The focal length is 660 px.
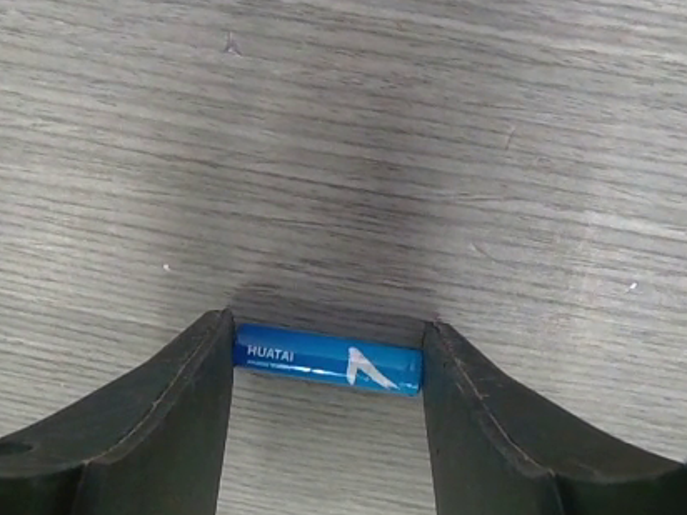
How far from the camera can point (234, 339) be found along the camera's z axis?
0.480 feet

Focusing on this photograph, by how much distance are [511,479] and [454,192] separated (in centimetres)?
8.2

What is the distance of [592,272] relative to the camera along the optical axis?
14.7 cm

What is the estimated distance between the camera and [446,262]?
0.148 meters

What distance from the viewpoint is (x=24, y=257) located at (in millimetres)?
151

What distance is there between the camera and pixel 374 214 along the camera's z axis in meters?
0.146

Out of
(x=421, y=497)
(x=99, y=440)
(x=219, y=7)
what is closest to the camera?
(x=99, y=440)

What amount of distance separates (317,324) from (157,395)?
60mm

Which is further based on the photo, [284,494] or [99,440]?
[284,494]

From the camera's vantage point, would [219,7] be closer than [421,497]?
Yes

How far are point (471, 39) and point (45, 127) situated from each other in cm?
9.5

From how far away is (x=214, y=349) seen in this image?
12.4 cm

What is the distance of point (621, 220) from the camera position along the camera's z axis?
0.472 ft

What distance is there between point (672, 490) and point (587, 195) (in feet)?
0.358

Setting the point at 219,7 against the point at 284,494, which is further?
the point at 284,494

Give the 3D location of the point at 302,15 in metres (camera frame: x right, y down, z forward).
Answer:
(-0.009, -0.051, 0.137)

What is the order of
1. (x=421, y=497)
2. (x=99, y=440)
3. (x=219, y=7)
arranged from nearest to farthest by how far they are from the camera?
(x=99, y=440), (x=219, y=7), (x=421, y=497)

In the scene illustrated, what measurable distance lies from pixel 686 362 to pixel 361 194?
0.278 feet

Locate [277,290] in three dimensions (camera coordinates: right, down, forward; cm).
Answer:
(-1.5, 0.8, 15.1)

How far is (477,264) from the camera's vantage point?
14.7cm

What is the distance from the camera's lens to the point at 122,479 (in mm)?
73

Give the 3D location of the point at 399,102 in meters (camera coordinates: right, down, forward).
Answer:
(0.012, -0.033, 0.140)
